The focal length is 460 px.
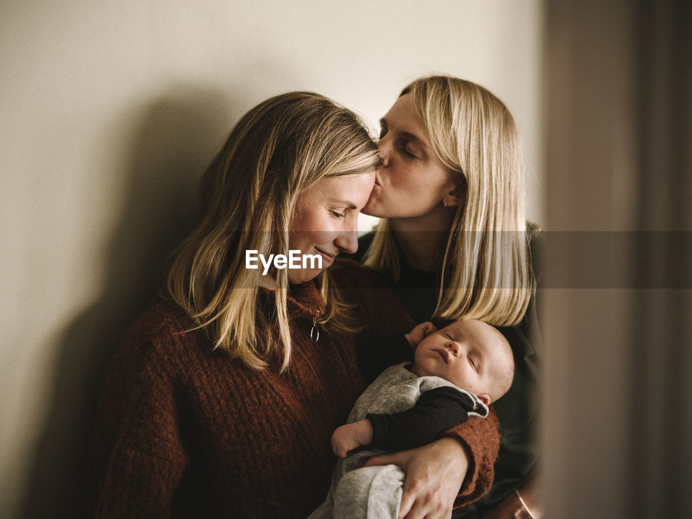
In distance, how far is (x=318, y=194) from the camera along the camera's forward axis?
841 mm

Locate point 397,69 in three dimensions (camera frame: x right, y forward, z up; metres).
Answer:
(0.15, 1.38, 0.56)

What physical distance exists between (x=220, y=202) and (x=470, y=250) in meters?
0.58

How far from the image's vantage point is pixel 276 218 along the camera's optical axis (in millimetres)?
834

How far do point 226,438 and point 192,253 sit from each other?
1.06 ft

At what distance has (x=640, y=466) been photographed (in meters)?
0.94

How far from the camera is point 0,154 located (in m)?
0.68

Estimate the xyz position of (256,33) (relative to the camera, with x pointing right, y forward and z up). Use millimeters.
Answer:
(-200, 1036, 504)

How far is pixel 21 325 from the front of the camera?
72 centimetres

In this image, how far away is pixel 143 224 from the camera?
0.89 metres

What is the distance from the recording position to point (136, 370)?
74 cm

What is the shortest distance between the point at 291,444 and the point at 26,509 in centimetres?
44

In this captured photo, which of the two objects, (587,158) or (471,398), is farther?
(587,158)

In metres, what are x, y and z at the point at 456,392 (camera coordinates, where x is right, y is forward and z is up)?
(0.20, 0.84, -0.24)

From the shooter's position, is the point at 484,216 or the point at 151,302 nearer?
the point at 151,302

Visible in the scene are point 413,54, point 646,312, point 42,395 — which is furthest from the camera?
point 413,54

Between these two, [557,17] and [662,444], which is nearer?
[662,444]

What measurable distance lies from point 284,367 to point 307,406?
3.4 inches

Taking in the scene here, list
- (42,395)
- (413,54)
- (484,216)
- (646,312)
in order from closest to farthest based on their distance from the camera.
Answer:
1. (42,395)
2. (646,312)
3. (484,216)
4. (413,54)

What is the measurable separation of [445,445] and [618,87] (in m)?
0.81

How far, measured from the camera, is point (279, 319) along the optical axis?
2.79ft

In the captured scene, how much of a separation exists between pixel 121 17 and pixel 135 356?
1.92 ft

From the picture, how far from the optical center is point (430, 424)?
30.3 inches
